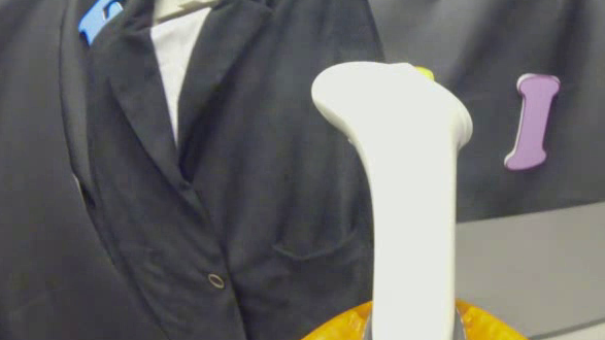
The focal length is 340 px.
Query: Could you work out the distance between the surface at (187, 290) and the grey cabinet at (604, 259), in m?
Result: 0.586 m
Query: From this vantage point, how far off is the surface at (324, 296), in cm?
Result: 36.6 cm
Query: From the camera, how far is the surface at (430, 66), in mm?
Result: 709 mm
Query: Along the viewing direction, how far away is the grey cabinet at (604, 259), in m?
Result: 0.321 m
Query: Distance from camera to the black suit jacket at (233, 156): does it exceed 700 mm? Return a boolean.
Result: False
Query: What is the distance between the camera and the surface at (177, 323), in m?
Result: 0.423 m
